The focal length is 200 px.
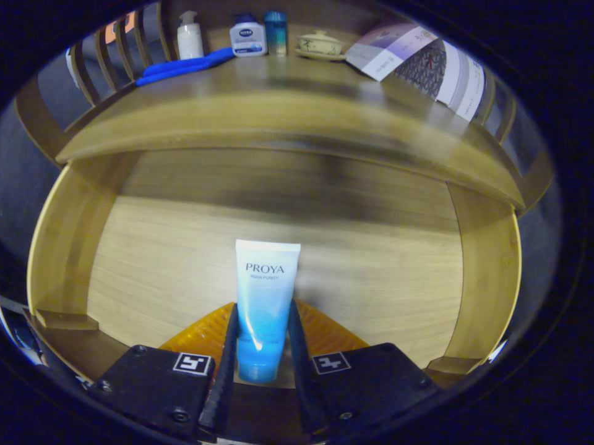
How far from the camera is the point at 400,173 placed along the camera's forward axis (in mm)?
258

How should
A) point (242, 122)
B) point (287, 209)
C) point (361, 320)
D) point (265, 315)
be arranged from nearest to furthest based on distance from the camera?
point (242, 122) → point (265, 315) → point (361, 320) → point (287, 209)

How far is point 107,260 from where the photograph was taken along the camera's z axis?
0.526 feet

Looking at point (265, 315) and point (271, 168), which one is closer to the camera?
point (265, 315)

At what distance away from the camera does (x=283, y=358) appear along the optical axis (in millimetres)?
139

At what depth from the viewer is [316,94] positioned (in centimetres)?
12.4

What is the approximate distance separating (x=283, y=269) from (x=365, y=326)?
0.120 metres

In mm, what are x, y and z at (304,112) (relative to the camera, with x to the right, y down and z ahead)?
(8, -78, 106)

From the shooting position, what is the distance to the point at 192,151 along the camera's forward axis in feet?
0.815

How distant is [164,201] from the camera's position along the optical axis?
0.207 metres

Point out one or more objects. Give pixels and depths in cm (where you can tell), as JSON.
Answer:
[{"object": "saucer", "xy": [322, 57]}, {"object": "white-and-blue bottle", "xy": [247, 38]}, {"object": "wooden drawer", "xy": [161, 259], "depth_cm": 17.6}, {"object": "teal bottle", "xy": [275, 33]}, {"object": "white pump bottle", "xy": [189, 36]}, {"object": "blue cloth", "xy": [184, 66]}]

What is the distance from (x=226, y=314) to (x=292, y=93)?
0.627ft

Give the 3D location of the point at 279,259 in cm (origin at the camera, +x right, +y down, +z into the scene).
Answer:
(-1.1, 2.8, 12.7)

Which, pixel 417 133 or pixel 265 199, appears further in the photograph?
pixel 265 199

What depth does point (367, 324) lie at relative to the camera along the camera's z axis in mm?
164

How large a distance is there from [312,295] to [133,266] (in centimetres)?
20.2

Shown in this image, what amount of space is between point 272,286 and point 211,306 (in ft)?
0.282

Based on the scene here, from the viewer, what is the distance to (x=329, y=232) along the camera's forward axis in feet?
0.678
